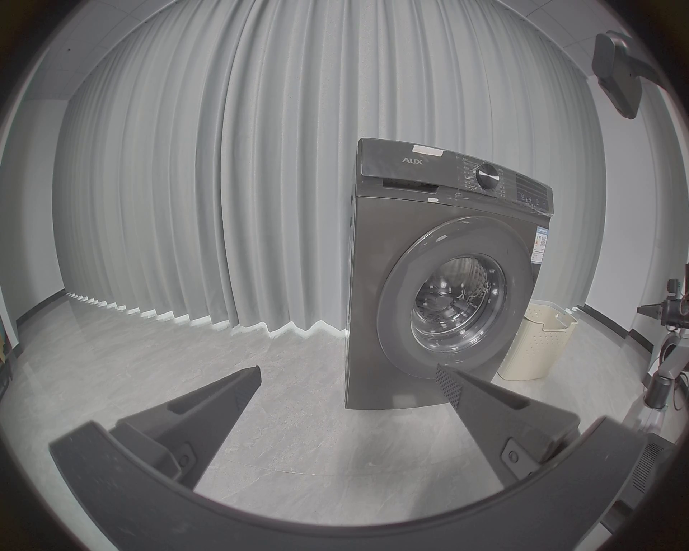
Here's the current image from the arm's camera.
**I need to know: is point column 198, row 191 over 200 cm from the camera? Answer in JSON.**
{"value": false}

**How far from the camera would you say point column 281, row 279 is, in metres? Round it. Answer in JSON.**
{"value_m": 1.00}

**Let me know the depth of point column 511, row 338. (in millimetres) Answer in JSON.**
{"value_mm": 495}

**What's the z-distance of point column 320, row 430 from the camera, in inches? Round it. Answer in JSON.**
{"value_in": 21}

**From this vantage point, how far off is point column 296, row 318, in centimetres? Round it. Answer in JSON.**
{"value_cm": 106}

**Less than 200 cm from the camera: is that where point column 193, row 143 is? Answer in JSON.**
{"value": true}

